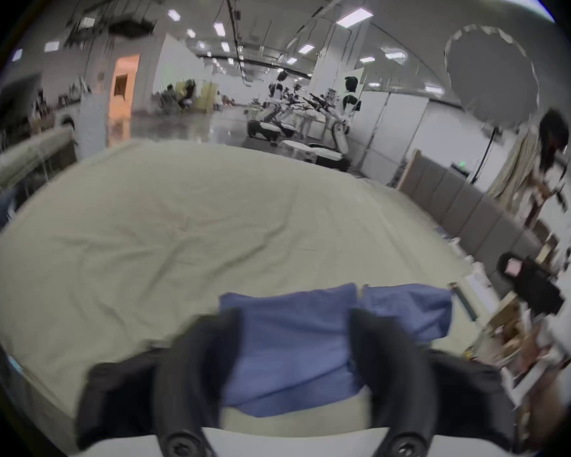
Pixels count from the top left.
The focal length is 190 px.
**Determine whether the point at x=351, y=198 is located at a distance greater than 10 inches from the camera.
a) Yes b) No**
a

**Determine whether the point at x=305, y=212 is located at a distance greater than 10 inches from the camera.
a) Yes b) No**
a

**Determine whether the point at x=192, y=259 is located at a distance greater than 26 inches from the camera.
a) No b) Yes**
a

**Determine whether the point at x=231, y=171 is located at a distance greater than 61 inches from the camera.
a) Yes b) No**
b

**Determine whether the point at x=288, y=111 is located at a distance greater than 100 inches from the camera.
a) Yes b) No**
a

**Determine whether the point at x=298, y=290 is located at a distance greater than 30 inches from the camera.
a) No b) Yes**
a

